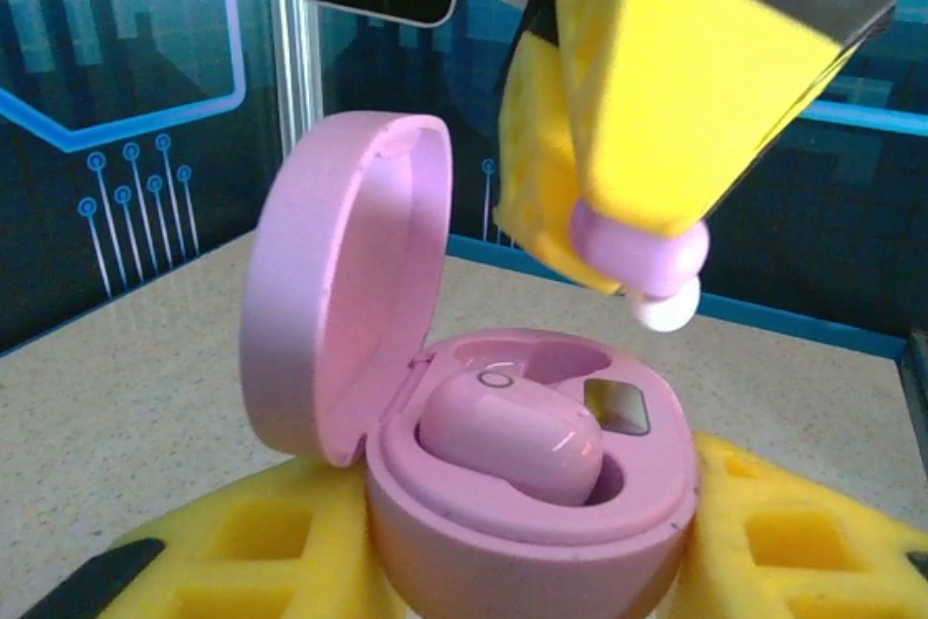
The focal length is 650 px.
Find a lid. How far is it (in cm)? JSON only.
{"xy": [381, 184], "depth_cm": 8.8}
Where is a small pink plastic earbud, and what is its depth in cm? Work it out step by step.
Location: (495, 424)
Edges: (428, 396), (601, 466)
Size in pixels = sqrt((601 - 428)^2 + (466 - 396)^2) = 187 px
Actual size: about 2.0 cm
Depth = focal length * actual size / size in pixels = 650 * 2.0 / 187 = 7.0 cm
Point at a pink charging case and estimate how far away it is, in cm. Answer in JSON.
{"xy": [492, 561], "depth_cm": 5.9}
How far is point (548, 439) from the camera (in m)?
0.066
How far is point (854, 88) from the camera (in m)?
0.588
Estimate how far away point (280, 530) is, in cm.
6.5
